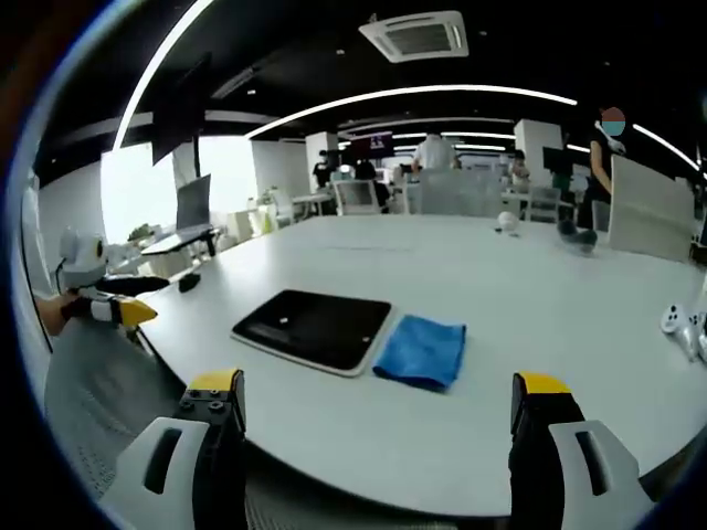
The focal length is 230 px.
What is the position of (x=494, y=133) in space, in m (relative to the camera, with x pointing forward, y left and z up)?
(4.805, -3.401, 3.709)

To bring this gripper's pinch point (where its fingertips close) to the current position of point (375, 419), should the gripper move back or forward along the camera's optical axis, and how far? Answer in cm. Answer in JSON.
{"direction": "forward", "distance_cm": 5.8}

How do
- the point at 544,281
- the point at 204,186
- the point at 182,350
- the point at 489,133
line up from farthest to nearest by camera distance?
the point at 489,133
the point at 204,186
the point at 544,281
the point at 182,350

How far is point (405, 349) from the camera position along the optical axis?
25.2 cm

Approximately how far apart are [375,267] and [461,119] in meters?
5.988

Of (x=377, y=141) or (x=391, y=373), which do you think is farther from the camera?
(x=377, y=141)

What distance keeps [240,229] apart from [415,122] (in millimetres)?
4983

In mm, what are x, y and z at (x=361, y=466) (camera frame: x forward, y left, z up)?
(139, 5, -158)

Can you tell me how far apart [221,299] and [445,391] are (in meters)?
0.463

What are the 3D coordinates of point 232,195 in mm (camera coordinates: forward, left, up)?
(4459, 3070, 1695)

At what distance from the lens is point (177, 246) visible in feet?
2.132

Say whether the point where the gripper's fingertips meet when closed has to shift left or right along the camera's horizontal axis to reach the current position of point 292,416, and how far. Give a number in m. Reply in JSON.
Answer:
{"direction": "left", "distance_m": 0.086}

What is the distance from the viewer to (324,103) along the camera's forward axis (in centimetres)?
390.5

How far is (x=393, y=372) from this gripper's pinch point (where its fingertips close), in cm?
11.3

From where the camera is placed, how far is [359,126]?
553.2 cm

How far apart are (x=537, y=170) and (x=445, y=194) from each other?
4941 mm

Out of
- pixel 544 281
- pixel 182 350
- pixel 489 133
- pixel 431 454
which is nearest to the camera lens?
pixel 431 454

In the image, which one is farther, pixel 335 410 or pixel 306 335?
pixel 306 335

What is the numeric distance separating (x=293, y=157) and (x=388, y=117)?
2.842 m

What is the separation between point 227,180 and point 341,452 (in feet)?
18.516

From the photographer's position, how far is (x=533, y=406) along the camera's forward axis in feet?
0.209

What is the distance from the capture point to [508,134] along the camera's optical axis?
4.678 meters

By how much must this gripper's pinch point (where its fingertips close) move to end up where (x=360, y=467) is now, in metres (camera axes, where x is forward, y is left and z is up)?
(0.010, 0.017, -0.103)

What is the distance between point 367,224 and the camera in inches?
40.41

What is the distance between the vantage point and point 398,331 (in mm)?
284

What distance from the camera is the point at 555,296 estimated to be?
333 mm
